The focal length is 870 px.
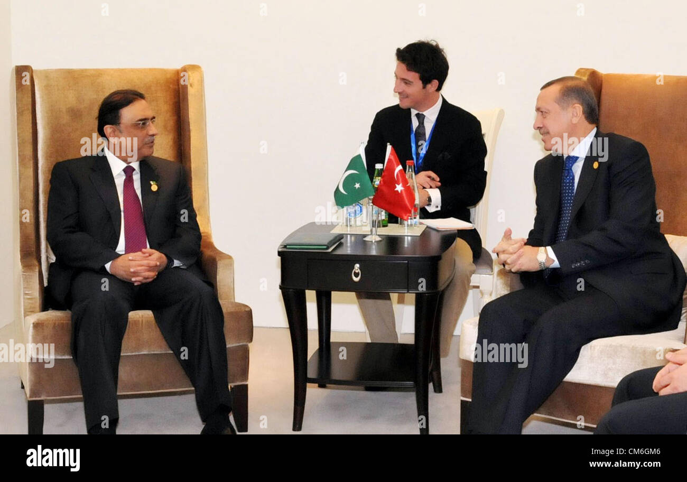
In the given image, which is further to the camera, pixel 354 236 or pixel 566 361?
pixel 354 236

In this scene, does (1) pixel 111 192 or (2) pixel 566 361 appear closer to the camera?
(2) pixel 566 361

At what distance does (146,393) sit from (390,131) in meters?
1.74

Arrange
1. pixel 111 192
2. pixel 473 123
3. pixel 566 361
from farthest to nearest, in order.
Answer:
pixel 473 123, pixel 111 192, pixel 566 361

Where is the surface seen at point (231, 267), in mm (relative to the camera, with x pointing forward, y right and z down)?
(3588, -462, 108)

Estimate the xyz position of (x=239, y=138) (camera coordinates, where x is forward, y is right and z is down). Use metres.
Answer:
(5.05, -0.61, -0.60)

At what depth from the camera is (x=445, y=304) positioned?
409 cm

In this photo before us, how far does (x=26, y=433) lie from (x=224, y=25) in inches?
101

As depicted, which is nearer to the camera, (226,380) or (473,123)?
(226,380)

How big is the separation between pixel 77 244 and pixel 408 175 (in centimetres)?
140

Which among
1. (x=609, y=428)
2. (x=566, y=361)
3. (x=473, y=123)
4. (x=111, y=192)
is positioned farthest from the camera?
(x=473, y=123)

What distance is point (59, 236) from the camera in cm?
348

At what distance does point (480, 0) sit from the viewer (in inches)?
183

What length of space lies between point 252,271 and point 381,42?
153 centimetres

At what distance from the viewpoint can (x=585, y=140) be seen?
3277 millimetres

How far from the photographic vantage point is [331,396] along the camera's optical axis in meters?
3.95

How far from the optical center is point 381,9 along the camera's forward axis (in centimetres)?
477

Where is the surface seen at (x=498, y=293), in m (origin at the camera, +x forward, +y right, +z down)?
(3.38, 0.61, 0.21)

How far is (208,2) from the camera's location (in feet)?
16.2

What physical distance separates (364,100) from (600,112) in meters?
1.42

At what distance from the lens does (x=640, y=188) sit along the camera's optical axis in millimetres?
3135

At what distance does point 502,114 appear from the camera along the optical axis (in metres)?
4.57

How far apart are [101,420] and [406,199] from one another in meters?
1.46
